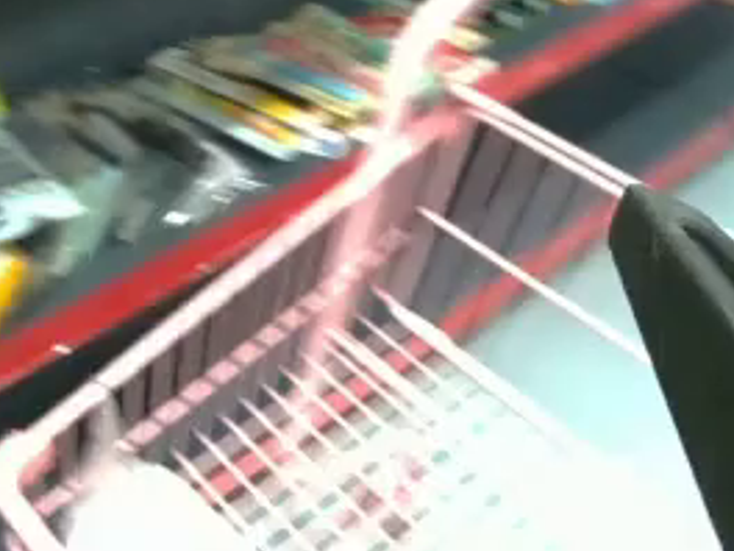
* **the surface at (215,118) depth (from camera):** 1060 mm.
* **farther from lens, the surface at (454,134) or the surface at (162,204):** The surface at (162,204).
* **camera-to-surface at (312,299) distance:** 763 mm.
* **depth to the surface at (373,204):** 752 mm.
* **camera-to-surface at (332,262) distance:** 762 mm.
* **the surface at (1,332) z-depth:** 855 mm.
